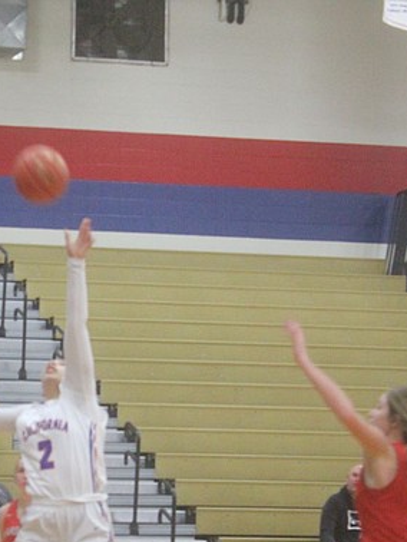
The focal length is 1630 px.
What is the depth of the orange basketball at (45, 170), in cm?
816.4
